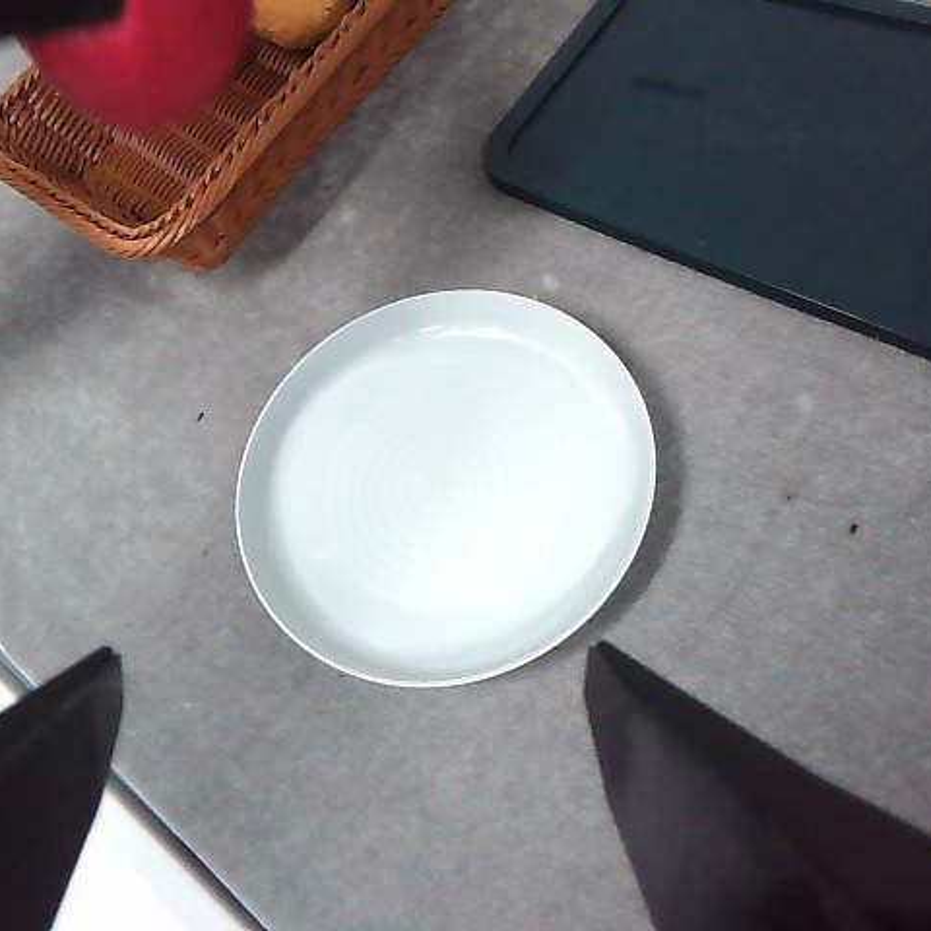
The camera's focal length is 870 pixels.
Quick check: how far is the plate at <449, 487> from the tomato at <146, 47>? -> roughly 21.4 cm
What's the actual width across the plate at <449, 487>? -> roughly 18.5 cm
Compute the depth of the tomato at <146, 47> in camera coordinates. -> roughly 25.4 cm
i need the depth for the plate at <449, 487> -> roughly 38.9 cm
